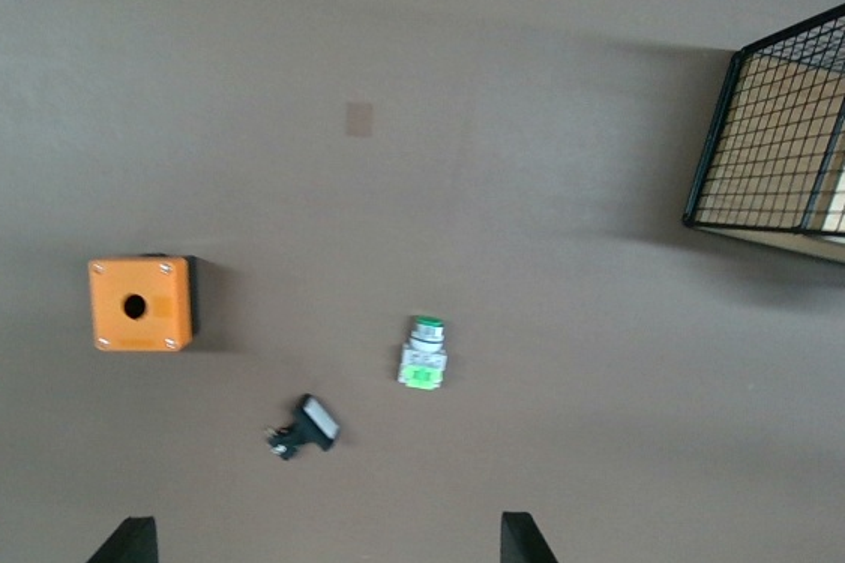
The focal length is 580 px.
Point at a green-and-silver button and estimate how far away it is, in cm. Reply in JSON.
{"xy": [422, 355], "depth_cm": 53.6}
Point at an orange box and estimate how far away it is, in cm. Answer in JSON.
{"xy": [144, 305], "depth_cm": 49.8}
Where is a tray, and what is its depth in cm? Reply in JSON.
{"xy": [769, 144], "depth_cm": 45.2}
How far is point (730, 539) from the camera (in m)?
0.594
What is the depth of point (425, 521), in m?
0.592
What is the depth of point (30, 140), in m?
0.522
